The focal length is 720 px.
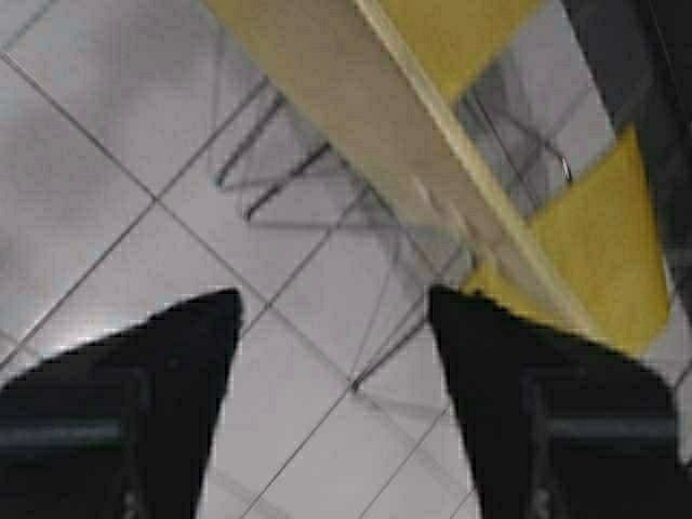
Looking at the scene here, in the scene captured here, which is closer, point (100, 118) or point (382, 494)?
point (100, 118)

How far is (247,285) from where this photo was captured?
3.645 feet

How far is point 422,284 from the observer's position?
1.328 m

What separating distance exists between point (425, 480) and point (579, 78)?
0.882 metres

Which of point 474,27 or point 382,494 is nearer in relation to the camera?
point 474,27

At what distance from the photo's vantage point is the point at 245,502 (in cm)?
127.8

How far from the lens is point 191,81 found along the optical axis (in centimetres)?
95.3

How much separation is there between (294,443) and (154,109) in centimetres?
65.3

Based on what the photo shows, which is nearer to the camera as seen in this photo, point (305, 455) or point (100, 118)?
point (100, 118)

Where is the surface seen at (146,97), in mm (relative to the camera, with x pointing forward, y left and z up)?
(927, 261, 239)

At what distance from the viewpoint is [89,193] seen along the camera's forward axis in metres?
0.940

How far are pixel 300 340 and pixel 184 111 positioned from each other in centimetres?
43.3

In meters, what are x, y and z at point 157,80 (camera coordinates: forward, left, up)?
(0.928, 0.247, 0.262)

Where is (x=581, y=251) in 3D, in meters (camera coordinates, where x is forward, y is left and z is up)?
(0.946, -0.309, 0.040)

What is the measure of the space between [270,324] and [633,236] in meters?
0.562

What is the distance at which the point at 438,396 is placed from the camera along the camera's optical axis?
1.448 meters

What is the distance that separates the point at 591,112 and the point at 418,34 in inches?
33.45

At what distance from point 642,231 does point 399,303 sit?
0.453m

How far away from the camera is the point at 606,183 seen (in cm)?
92.5

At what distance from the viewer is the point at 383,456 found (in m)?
1.415

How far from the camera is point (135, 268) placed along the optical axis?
1.011 meters
